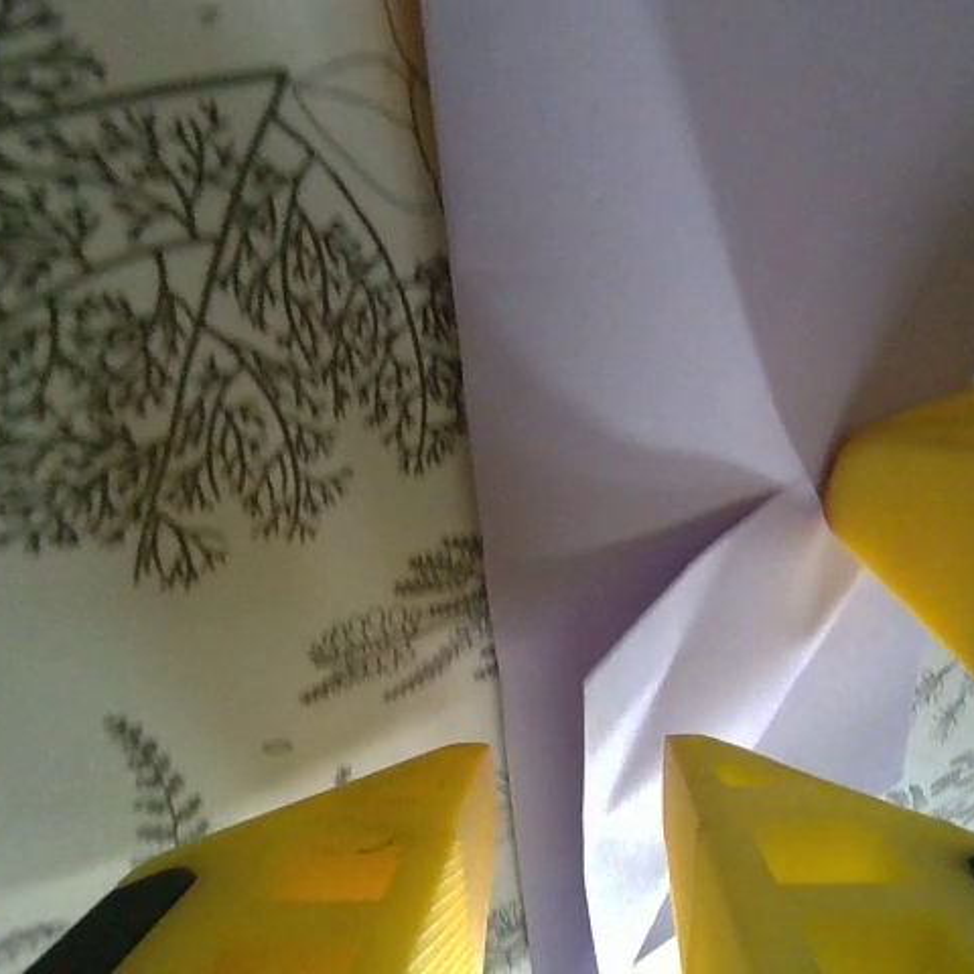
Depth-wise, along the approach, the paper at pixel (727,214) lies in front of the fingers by 30 mm.
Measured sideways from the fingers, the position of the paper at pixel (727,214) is 18 mm right.
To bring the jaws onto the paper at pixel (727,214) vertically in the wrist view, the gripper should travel 60 mm up.
